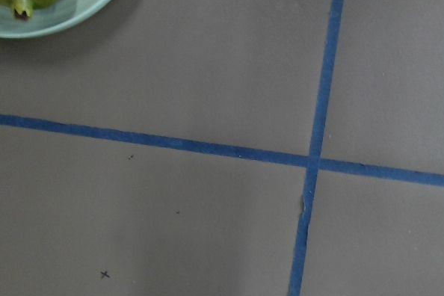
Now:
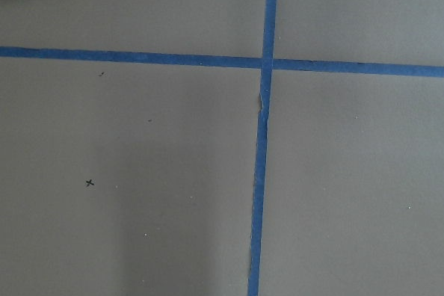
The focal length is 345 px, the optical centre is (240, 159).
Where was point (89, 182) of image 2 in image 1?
[104, 274]
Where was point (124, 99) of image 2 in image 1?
[152, 187]
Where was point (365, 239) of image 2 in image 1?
out of view
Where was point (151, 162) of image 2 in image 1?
[175, 259]
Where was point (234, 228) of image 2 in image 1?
out of view
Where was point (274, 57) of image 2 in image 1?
[322, 156]
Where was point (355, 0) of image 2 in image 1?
[417, 102]
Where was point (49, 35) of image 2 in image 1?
[79, 110]
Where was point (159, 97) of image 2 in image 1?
[191, 188]
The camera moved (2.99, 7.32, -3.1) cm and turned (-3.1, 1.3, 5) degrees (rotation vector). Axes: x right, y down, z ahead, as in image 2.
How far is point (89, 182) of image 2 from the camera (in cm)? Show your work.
Same point in image 1: (104, 274)
Lens distortion: small
Without the rotation = (104, 274) rotated by (3.1, -1.3, -5) degrees = (107, 266)
Disparity in y = 266 − 182 = 84 px
Pixels from centre = 266 − 159 = 107 px
Depth = (focal length × move down − pixels from centre × move ahead) / disparity = (345 × 7.32 − 107 × (-3.1)) / 84 = (2525.4 − (-331.7)) / 84 = 2857.1 / 84 = 34.0 cm
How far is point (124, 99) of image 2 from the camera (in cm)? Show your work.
Same point in image 1: (152, 187)
Lens distortion: small
Without the rotation = (152, 187) rotated by (3.1, -1.3, -5) degrees = (146, 176)
Disparity in y = 176 − 99 = 77 px
Pixels from centre = 176 − 159 = 17 px
Depth = (focal length × move down − pixels from centre × move ahead) / disparity = (345 × 7.32 − 17 × (-3.1)) / 77 = (2525.4 − (-52.7)) / 77 = 2578.1 / 77 = 33.5 cm
